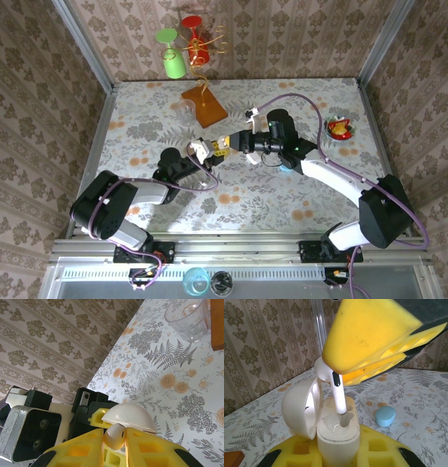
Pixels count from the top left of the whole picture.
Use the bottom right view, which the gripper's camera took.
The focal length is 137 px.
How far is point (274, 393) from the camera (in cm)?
54.2
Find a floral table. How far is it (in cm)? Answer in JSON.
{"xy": [420, 404], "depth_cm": 38.2}
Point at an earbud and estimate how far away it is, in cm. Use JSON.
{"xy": [338, 393], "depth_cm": 6.6}
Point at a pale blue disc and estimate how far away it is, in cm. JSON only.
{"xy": [385, 416], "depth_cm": 32.1}
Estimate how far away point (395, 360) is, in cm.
9.0
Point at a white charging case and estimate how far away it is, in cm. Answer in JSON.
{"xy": [338, 439], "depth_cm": 5.5}
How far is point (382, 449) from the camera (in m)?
0.067
